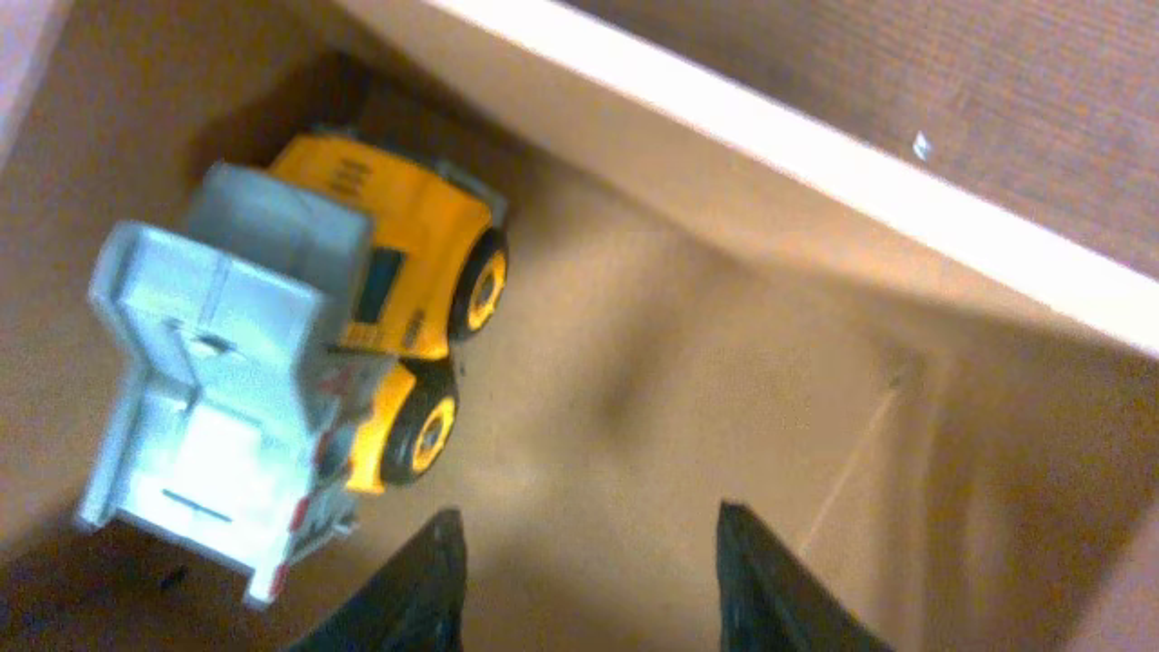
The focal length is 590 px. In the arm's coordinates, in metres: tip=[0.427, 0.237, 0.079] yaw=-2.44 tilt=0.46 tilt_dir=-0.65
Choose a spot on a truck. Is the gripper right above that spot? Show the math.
Truck: pixel (283, 314)
Where the gripper would land: (605, 444)
Error right in the picture ≈ -0.052 m
Error up in the picture ≈ 0.036 m
Picture right, in the arm's axes = (cos(yaw), sin(yaw)) = (cos(-2.44), sin(-2.44)) = (-0.764, -0.645)
Picture up, in the arm's axes = (-sin(yaw), cos(yaw)) = (0.645, -0.764)
Move = error right × picture right + error up × picture up = -0.052 × (-0.764, -0.645) + 0.036 × (0.645, -0.764) = (0.063, 0.006) m
New position = tip + move = (0.427, 0.237) + (0.063, 0.006) = (0.490, 0.243) m
Length of the move = √(0.063² + 0.006²) = 0.063 m
Lined up (within 0.02 m)? 0.063 ≥ 0.02, so no
